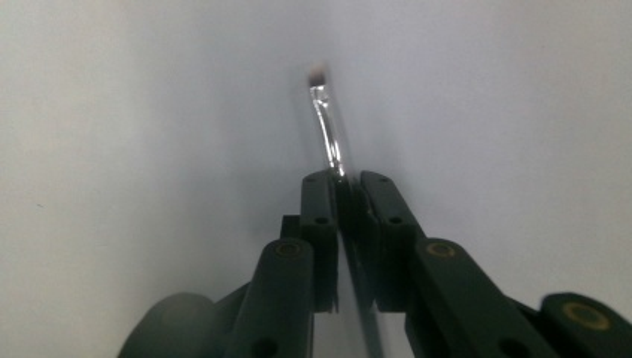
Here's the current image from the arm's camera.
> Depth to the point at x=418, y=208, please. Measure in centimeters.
10.8 centimeters.
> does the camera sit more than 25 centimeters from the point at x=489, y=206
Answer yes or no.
No.
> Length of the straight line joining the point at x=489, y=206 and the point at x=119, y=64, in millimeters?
129 millimeters.
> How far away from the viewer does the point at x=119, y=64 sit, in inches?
4.1 inches.
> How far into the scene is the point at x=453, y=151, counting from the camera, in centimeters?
10.4 centimeters.
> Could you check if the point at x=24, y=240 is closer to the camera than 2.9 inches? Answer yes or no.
No.
